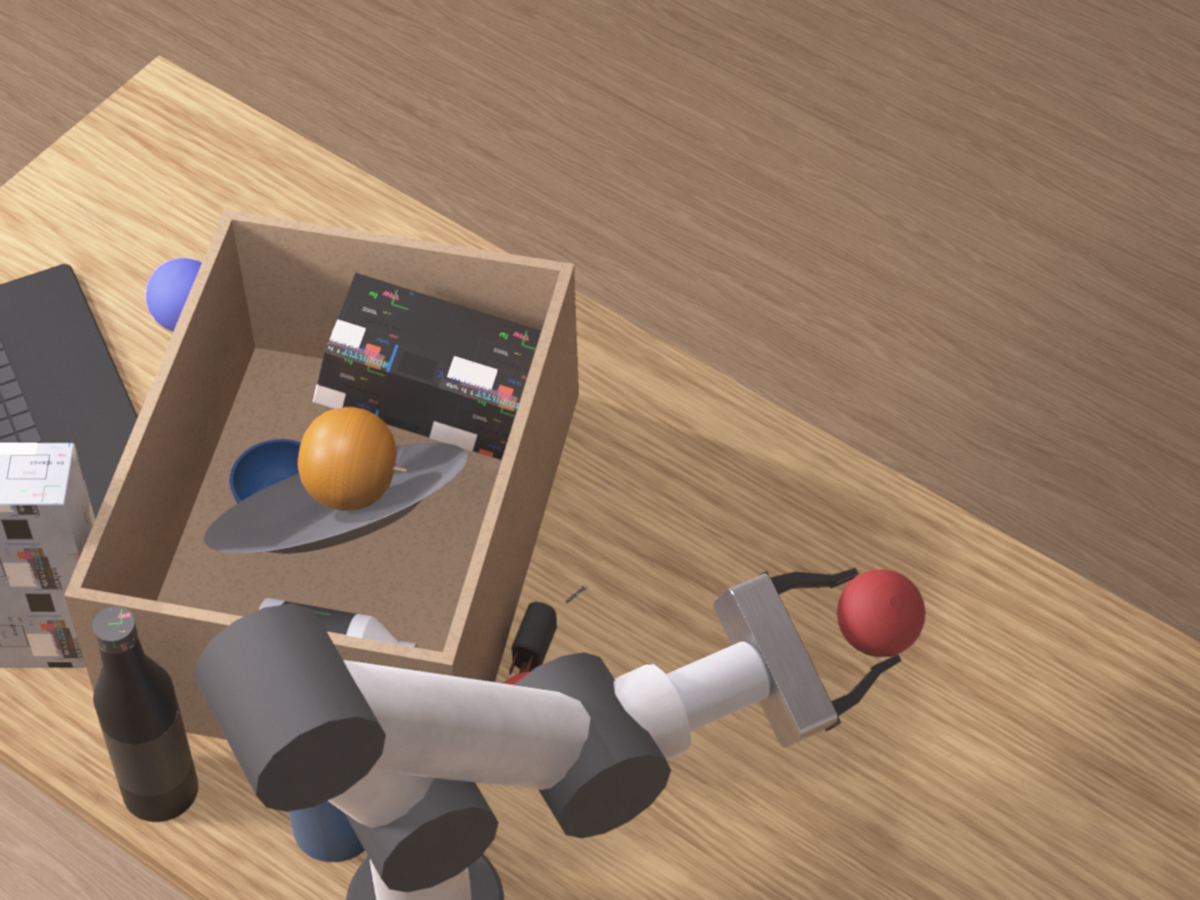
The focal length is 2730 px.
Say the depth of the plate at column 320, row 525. 7.1ft.
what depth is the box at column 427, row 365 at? 7.2ft.
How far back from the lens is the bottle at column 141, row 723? 6.6ft.
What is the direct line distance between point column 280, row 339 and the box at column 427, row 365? 0.8ft.
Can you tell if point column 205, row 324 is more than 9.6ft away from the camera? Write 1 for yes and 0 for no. 0
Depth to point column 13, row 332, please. 7.9ft.
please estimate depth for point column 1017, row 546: 7.4ft.
